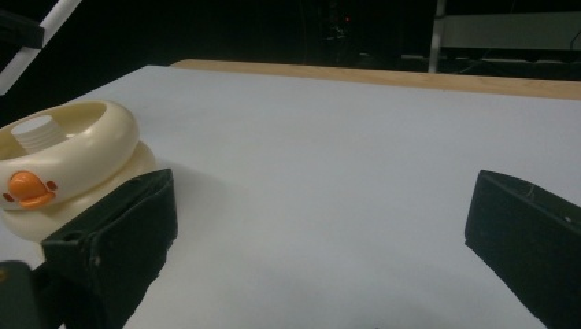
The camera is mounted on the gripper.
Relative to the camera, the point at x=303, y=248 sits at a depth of 20.9 centimetres.
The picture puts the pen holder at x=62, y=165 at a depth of 17.0 centimetres.
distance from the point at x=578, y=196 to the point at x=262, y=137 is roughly 27.2 centimetres
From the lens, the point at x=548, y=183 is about 22.0 centimetres away.
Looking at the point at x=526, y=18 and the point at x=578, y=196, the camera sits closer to the point at x=578, y=196.
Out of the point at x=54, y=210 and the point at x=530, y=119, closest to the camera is the point at x=54, y=210.
